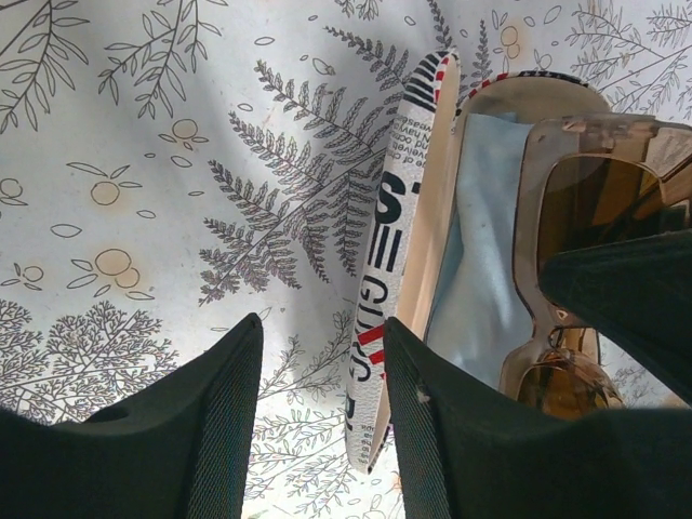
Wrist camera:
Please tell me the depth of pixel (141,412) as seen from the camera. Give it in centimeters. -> approx. 7.2 cm
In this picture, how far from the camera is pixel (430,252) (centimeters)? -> approx. 18.0 cm
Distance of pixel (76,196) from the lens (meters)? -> approx. 0.147 m
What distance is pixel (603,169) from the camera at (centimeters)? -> approx. 13.5 cm
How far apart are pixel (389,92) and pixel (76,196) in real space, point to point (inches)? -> approx. 4.7 in
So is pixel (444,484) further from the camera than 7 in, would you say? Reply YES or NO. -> NO
